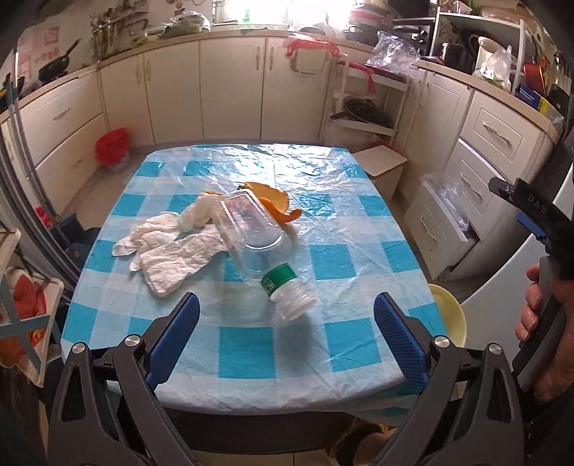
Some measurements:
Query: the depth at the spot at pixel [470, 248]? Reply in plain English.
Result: From where the picture was taken, the spot at pixel [470, 248] is about 23.0 inches away.
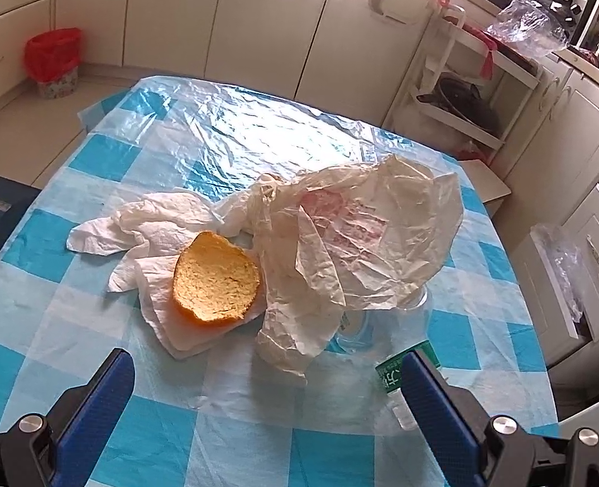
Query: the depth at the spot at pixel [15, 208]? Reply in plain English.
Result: From where the picture was taken, the spot at pixel [15, 208] is about 24.5 inches away.
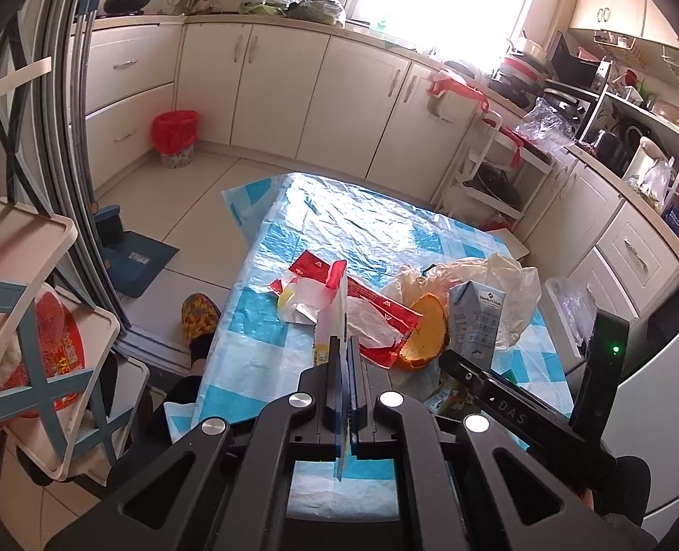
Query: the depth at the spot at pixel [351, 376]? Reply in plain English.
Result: From where the picture was taken, the spot at pixel [351, 376] is about 3.7 inches away.
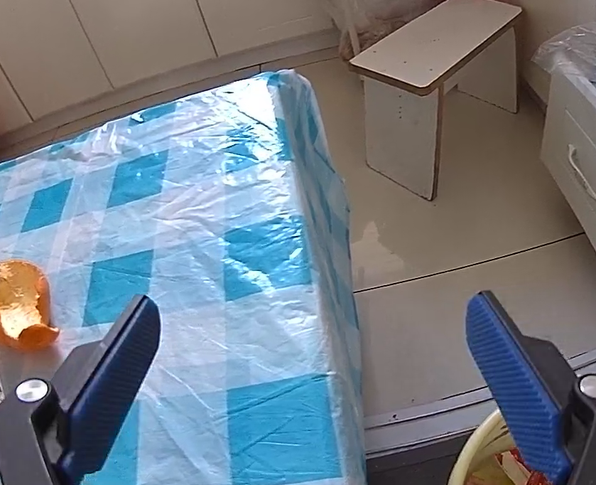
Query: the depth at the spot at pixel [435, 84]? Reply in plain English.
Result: From where the picture was taken, the spot at pixel [435, 84] is about 24.3 inches away.
